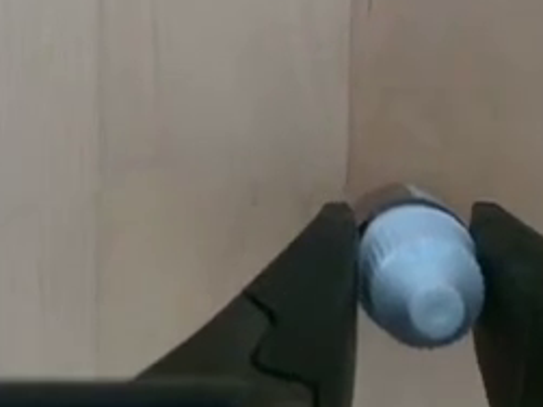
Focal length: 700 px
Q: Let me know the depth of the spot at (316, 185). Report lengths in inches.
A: ~5.2 inches.
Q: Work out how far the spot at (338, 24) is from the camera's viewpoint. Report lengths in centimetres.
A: ~12.6 centimetres.
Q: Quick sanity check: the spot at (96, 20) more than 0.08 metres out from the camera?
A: Yes.
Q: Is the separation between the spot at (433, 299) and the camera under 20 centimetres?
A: Yes.
